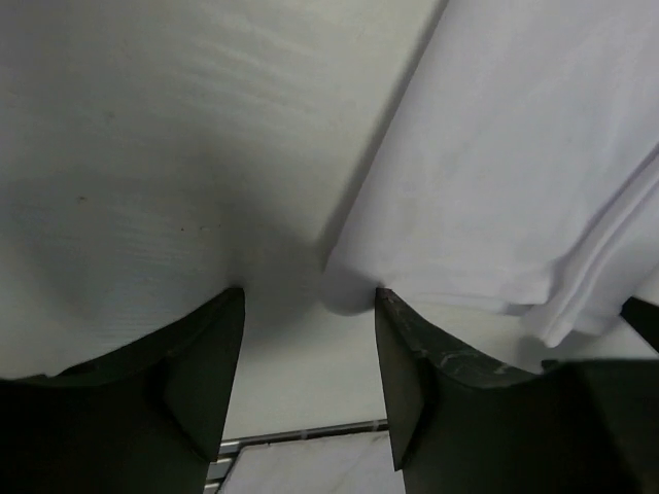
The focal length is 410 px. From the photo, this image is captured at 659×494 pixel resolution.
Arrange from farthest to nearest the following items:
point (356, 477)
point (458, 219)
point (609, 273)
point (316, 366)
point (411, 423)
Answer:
point (356, 477) → point (609, 273) → point (316, 366) → point (458, 219) → point (411, 423)

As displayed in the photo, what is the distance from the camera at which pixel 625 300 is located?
273mm

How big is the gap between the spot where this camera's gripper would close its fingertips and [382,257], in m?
0.037

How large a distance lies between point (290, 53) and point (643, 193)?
19.7 cm

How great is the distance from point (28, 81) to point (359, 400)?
0.215 metres

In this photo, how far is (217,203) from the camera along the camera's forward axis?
0.411ft

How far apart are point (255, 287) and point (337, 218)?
0.133 feet

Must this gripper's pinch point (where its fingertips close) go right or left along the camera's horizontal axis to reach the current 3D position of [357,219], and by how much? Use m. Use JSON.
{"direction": "right", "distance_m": 0.019}

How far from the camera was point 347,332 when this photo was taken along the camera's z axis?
0.630 ft

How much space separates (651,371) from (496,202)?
0.477 ft

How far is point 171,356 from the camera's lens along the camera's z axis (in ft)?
0.271

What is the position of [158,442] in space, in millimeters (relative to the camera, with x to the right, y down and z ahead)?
(-30, 35, 73)

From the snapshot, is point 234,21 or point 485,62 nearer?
point 234,21

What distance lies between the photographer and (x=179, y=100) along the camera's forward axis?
0.103 metres

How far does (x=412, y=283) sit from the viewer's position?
0.604 ft

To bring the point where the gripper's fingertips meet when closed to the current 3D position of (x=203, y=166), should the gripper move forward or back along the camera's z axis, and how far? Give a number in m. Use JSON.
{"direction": "back", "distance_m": 0.033}

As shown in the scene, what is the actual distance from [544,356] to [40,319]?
1.006 ft

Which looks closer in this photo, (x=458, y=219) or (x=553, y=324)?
(x=458, y=219)

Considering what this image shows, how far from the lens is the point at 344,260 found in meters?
0.160

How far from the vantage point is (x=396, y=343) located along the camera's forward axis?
0.326 feet

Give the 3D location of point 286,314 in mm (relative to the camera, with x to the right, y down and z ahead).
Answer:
(-15, 27, 169)

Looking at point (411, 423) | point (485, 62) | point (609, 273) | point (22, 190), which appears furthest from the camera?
point (609, 273)

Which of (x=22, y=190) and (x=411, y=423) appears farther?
(x=22, y=190)

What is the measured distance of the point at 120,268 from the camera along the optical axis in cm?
12.8

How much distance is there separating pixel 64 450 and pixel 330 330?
13.9cm

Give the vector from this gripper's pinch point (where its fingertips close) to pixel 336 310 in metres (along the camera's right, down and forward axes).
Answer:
(0.012, 0.009, 0.028)

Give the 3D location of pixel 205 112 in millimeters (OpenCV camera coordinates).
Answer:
(-31, -37, 107)
